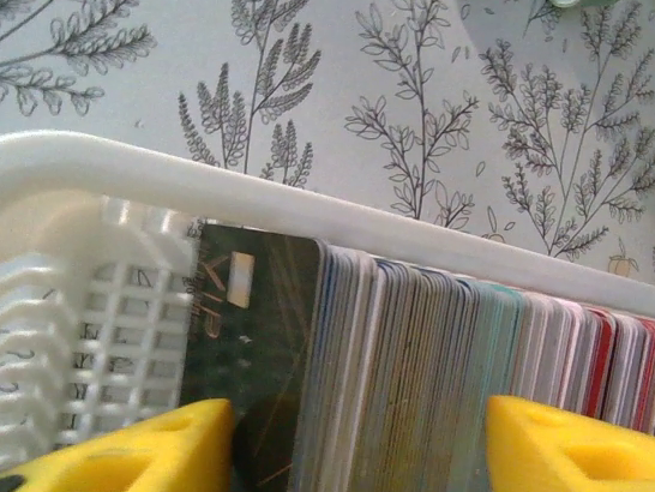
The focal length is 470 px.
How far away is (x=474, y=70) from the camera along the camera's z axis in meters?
0.15

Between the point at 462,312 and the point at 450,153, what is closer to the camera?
the point at 462,312

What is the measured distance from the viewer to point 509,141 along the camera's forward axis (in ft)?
0.52

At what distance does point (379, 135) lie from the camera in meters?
0.14

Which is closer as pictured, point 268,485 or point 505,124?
point 268,485

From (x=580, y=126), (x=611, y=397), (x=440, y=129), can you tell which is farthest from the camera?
(x=580, y=126)

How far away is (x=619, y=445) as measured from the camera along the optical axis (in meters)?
0.07

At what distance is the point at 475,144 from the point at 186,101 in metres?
0.09

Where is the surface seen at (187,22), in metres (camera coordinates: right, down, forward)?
(-0.035, -0.055, 0.117)

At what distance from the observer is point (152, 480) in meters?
0.06

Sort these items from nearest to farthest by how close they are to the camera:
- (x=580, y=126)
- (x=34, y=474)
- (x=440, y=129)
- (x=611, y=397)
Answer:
(x=34, y=474) → (x=611, y=397) → (x=440, y=129) → (x=580, y=126)

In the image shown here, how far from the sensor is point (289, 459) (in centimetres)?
7.5

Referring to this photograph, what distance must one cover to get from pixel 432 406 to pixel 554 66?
13.7 cm

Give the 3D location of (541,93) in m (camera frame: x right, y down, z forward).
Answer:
(0.076, -0.054, 0.161)

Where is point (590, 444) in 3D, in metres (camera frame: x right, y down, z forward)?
(0.040, 0.030, 0.069)

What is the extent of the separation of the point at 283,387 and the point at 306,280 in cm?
1.8

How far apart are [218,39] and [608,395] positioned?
0.420 feet

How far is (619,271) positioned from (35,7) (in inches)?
8.32

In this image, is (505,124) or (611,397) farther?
(505,124)

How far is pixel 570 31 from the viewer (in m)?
0.16

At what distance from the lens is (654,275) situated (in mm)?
194

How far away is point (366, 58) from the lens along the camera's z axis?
13.5 cm

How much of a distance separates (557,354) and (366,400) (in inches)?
1.82
